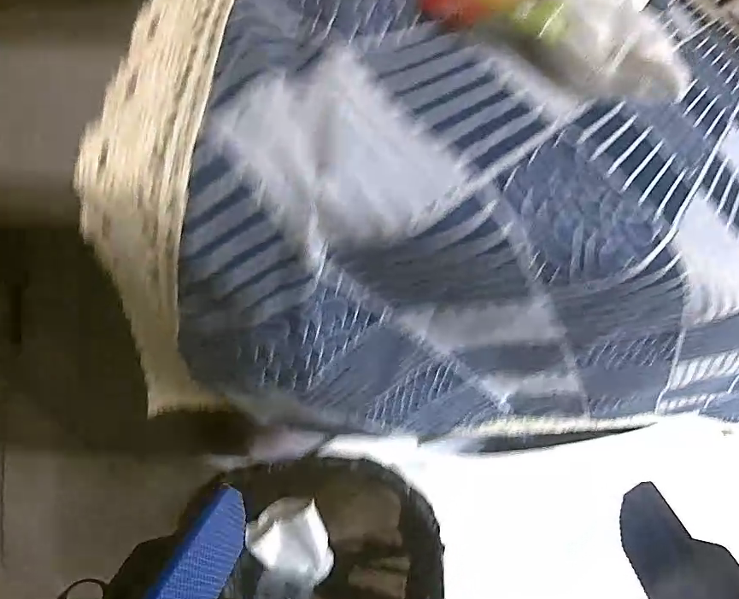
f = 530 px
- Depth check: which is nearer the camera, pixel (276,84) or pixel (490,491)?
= pixel (276,84)
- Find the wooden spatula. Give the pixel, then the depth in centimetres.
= Not in frame
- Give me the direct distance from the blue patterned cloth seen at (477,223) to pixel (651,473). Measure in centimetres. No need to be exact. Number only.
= 127
